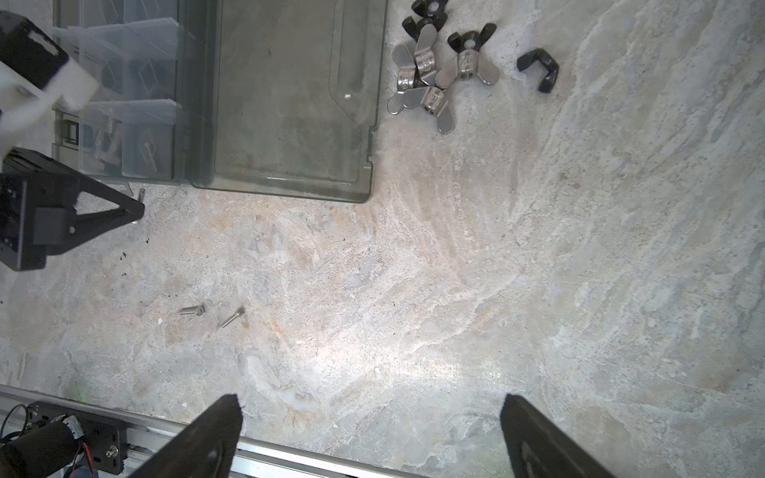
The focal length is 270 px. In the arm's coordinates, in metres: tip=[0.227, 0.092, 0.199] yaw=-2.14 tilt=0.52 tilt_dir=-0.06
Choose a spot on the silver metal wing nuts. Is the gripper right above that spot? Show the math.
Silver metal wing nuts: at (426, 63)
Spot straight below the gripper: (417, 303)
Error right in the picture ≈ 0.011 m
Error up in the picture ≈ 0.213 m
Picture right, in the arm's axes = (cos(yaw), sin(yaw)) = (cos(-2.14), sin(-2.14)) = (-0.539, -0.842)
Picture up, in the arm's axes = (-sin(yaw), cos(yaw)) = (0.842, -0.539)
Move = error right × picture right + error up × picture up = 0.011 × (-0.539, -0.842) + 0.213 × (0.842, -0.539) = (0.173, -0.124) m
Target = tip + move = (0.227, 0.092) + (0.173, -0.124) = (0.400, -0.032) m
Distance to move = √(0.173² + (-0.124)²) = 0.213 m
Lined up (within 0.02 m)? 0.213 ≥ 0.02, so no
